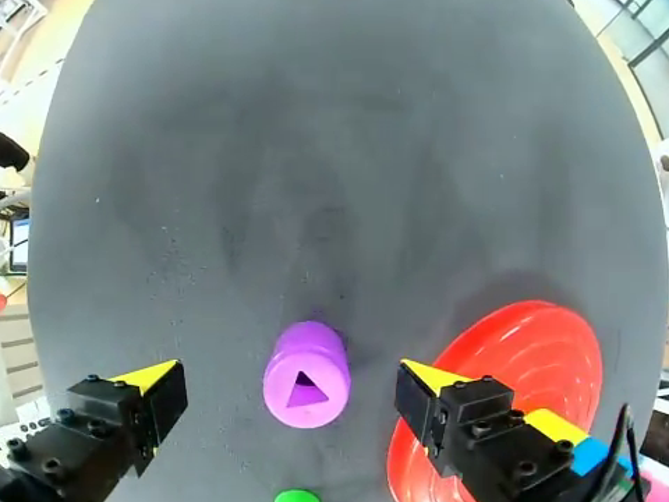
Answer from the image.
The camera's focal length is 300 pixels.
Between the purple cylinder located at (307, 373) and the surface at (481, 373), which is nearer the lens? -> The purple cylinder located at (307, 373) is nearer the lens.
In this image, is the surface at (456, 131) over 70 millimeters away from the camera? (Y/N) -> Y
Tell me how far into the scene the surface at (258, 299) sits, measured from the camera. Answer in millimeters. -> I'd say 141 millimeters.
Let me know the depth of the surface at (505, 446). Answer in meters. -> It's roughly 0.047 meters from the lens.
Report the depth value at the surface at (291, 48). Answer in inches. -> Looks like 6.2 inches.
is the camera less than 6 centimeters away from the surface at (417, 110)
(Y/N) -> N
